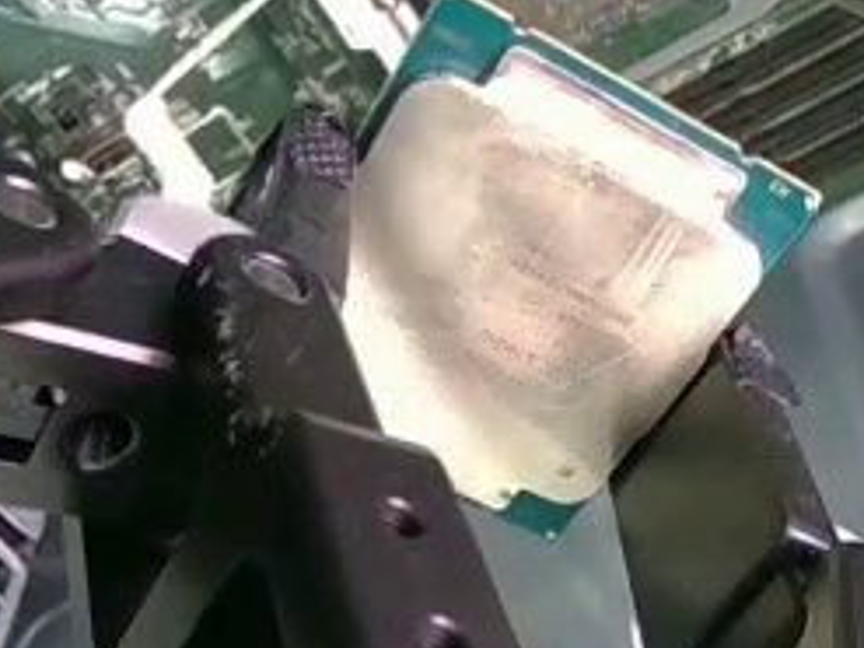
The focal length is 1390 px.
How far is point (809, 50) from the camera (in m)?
0.308
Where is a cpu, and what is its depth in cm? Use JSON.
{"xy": [564, 257], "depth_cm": 14.2}
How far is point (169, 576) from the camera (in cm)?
9.9
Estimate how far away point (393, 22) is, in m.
0.301
